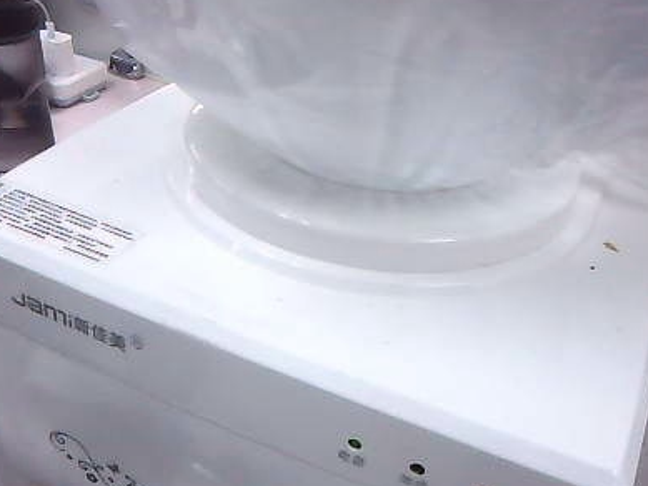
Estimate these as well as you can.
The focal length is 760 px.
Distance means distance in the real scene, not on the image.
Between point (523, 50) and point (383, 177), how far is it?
80 mm
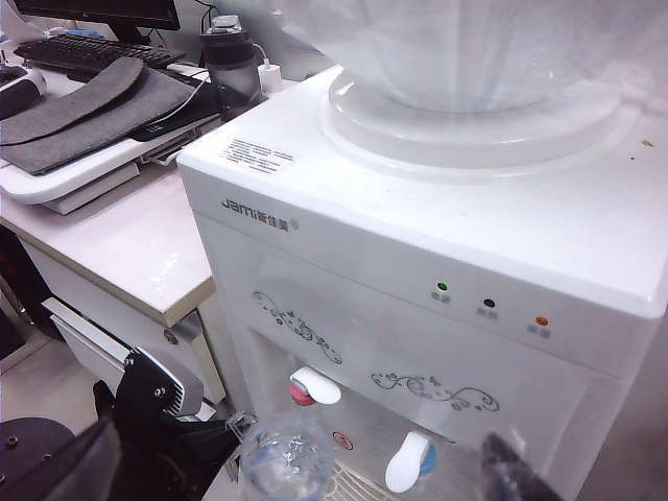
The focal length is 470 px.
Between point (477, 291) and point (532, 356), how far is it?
42 mm
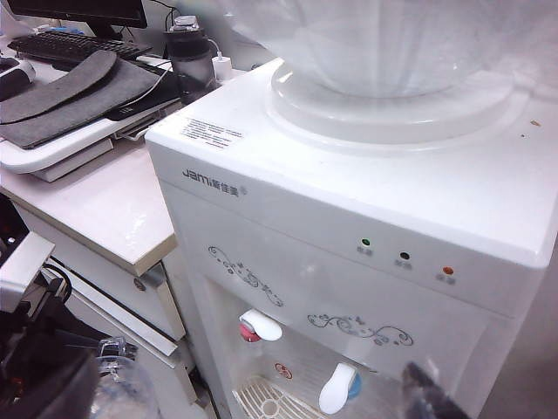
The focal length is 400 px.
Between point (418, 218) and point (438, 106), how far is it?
99 mm
